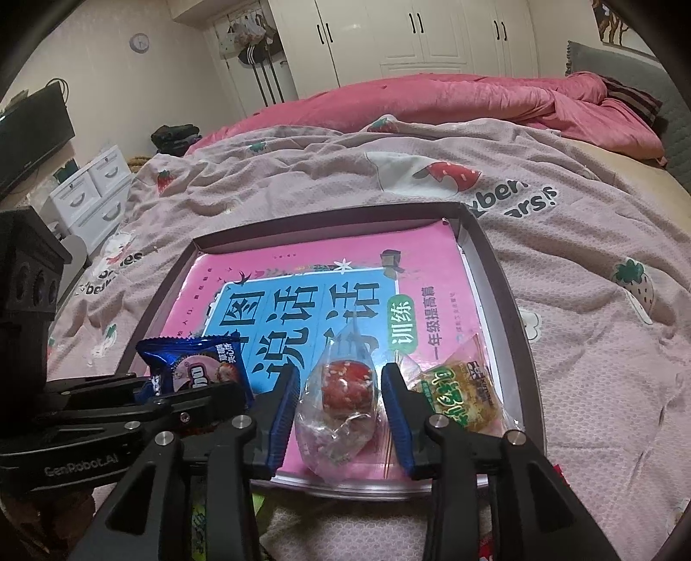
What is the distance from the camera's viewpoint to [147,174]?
520 millimetres

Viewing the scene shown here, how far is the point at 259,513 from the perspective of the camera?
0.338 feet

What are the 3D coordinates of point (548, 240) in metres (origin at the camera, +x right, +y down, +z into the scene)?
(0.182, -0.040, 0.186)

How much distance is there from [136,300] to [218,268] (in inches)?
4.85

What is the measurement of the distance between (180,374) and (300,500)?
3.79 inches

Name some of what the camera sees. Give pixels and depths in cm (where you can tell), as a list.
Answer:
- dark-rimmed tray [496,276]: 16.4 cm
- blue snack packet [194,367]: 12.0 cm
- pink quilt [475,99]: 50.6 cm
- red ball snack [345,384]: 10.3 cm
- pink strawberry-print blanket [583,345]

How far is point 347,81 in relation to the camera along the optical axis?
191.6 centimetres

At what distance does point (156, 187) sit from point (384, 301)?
669 millimetres

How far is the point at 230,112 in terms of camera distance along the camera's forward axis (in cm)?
250.2

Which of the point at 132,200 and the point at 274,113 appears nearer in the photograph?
the point at 132,200

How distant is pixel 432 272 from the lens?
20.5 centimetres

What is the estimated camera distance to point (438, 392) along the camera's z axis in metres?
0.112

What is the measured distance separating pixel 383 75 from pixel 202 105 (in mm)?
1798

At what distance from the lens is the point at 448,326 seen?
0.169 metres

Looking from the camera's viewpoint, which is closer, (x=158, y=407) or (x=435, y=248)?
(x=158, y=407)

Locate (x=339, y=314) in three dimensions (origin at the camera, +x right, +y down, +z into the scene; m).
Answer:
(-0.005, 0.025, 0.196)

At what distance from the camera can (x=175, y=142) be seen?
4.970 ft

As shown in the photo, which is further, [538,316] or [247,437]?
[538,316]
